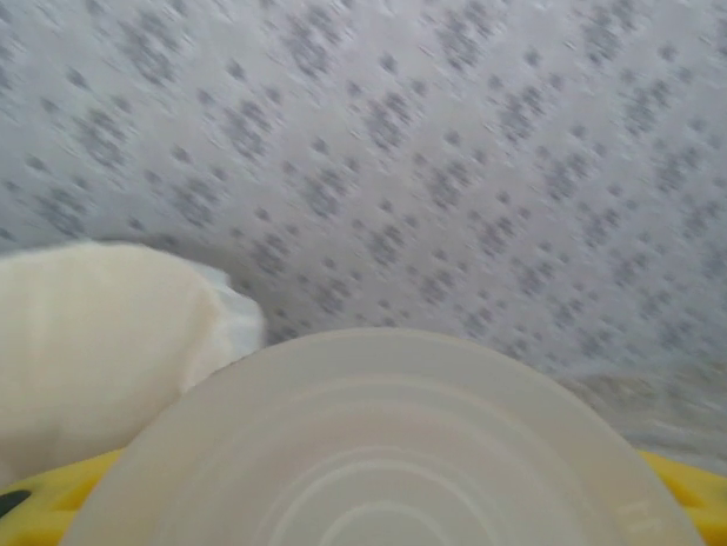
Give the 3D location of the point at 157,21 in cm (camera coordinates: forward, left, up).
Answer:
(32.2, 14.5, 17.6)

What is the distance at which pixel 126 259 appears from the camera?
0.355 meters

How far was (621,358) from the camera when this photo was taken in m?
0.640

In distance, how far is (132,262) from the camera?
0.354m

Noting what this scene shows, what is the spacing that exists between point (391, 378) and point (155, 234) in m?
0.426

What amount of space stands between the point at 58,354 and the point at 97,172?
15.8 cm

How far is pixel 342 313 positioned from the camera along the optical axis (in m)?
0.527

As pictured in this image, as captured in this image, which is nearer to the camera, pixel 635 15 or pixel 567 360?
pixel 635 15

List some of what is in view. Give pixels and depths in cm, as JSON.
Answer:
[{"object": "pale round bottle", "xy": [377, 425], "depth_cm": 5.8}]

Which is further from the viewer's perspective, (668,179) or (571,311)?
(571,311)

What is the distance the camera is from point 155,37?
0.328 metres

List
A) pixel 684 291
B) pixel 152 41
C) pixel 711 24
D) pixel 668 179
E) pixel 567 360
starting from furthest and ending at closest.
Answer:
pixel 567 360 → pixel 684 291 → pixel 668 179 → pixel 711 24 → pixel 152 41

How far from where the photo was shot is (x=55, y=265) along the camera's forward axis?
1.178ft

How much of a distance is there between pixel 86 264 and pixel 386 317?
1.007ft

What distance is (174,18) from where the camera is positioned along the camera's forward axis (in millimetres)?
322

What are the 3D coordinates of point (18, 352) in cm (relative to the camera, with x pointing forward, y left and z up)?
(37.4, 28.0, -6.4)

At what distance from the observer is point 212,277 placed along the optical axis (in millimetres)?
327

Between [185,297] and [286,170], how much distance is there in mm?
144
